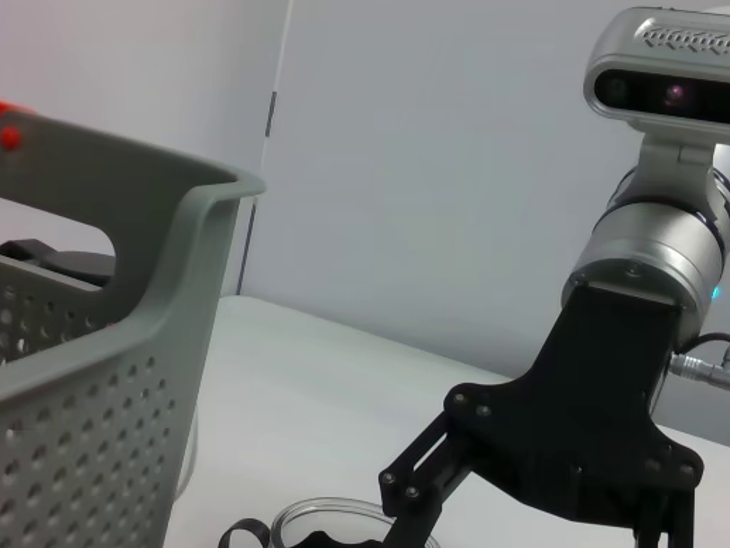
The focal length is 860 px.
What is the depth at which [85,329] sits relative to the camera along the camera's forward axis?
1.145ft

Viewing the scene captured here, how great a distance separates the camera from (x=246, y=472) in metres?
0.510

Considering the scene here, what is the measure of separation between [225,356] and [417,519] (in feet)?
1.305

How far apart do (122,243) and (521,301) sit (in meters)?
0.547

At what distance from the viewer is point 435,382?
2.451 feet

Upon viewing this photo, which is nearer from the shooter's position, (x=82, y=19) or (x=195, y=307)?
(x=195, y=307)

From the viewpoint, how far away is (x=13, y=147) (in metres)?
0.350

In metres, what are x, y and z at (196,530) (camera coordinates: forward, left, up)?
(0.438, 0.086, -0.131)

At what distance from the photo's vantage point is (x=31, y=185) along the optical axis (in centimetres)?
34.9

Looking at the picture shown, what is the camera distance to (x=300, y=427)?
59.3 cm

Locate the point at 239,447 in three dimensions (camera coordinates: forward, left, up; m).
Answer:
(0.543, 0.080, -0.110)

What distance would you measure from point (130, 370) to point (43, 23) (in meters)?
0.367

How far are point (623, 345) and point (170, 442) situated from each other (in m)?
0.165

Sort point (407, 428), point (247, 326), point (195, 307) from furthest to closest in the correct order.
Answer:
point (247, 326) > point (407, 428) > point (195, 307)

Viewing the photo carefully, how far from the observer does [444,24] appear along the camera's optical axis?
2.649ft

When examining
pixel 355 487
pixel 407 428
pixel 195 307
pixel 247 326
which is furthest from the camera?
pixel 247 326

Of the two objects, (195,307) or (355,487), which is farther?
(355,487)

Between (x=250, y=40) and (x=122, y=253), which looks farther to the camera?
(x=250, y=40)

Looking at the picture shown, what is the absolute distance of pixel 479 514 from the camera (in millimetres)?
523

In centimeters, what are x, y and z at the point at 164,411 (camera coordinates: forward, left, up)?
(27.7, 6.5, -4.5)

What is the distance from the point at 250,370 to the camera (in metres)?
0.675

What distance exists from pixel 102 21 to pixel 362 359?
0.348m

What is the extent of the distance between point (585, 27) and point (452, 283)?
261mm
